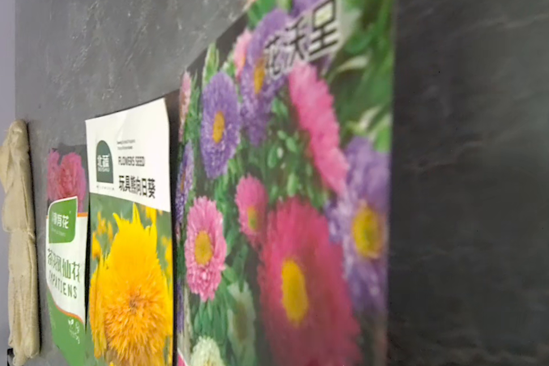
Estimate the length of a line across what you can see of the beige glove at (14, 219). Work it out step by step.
True size ~ 24.6 cm
Edge pixels: (7, 130), (26, 360)
Size in pixels = sqrt((26 - 7)**2 + (360 - 130)**2) = 231 px
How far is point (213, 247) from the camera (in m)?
0.125
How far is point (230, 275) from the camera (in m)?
0.116
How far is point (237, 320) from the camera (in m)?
0.112
